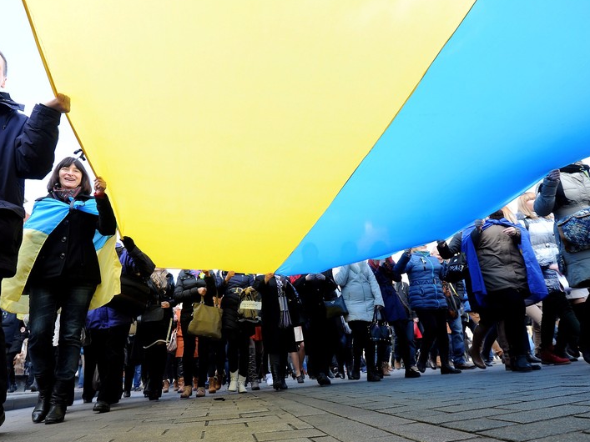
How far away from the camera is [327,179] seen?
3318 millimetres

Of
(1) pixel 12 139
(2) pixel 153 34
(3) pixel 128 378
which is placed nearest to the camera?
(2) pixel 153 34

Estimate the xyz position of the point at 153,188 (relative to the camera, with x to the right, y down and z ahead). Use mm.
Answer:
(-1012, -232, 3150)

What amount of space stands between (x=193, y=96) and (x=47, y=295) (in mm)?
2224

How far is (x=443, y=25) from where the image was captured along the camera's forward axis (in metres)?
2.39

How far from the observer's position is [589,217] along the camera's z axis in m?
3.98

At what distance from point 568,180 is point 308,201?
9.16 feet

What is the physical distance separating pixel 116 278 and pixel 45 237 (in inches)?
27.1

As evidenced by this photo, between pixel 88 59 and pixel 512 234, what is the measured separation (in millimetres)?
4727

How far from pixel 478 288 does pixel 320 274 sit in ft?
7.00

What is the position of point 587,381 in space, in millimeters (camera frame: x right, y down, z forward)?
(2043, 1124, 2917)

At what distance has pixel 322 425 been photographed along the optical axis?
225 centimetres

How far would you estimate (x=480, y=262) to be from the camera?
16.7 feet

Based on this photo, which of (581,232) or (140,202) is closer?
(140,202)

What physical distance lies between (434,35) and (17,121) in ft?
9.24

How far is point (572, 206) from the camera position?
13.7 ft

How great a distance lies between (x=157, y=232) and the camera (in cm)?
370

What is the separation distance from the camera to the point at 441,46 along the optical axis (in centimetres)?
251

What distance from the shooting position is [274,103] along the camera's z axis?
105 inches

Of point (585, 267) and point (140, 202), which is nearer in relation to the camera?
point (140, 202)

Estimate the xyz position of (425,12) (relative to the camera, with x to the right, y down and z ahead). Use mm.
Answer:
(709, -1137, 2299)

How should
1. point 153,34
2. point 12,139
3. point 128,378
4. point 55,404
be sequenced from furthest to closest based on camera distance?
point 128,378, point 55,404, point 12,139, point 153,34

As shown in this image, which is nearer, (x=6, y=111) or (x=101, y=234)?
(x=6, y=111)
